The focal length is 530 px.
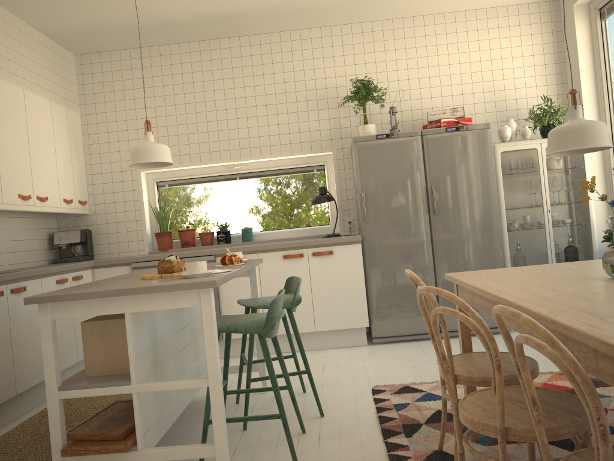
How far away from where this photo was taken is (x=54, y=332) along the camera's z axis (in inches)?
87.1

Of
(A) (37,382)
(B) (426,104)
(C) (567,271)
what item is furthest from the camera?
(B) (426,104)

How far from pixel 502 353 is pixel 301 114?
3.27 metres

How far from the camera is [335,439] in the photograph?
8.47ft

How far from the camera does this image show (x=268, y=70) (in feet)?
16.4

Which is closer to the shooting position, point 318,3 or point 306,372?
point 306,372

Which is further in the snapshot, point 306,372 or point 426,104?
point 426,104

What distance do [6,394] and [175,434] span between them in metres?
1.19

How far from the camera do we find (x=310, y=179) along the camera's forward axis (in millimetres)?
5171

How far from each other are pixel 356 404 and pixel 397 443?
2.07ft

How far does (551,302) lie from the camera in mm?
1510

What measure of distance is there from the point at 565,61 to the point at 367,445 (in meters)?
4.07

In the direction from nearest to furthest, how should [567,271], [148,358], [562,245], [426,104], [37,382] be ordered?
[567,271] → [148,358] → [37,382] → [562,245] → [426,104]

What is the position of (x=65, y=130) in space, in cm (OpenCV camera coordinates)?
(-216, -86, 475)

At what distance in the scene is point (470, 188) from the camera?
14.5ft

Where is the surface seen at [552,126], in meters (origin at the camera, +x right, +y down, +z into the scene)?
(2.10, -0.86, 4.56)

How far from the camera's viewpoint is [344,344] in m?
4.48

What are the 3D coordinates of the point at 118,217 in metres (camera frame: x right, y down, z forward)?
(-1.80, -0.09, 5.08)

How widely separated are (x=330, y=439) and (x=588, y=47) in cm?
405

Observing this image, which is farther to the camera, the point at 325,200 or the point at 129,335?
the point at 325,200

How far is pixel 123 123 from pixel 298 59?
1776 mm

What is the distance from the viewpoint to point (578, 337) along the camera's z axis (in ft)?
3.80

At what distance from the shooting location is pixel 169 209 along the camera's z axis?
5236 mm
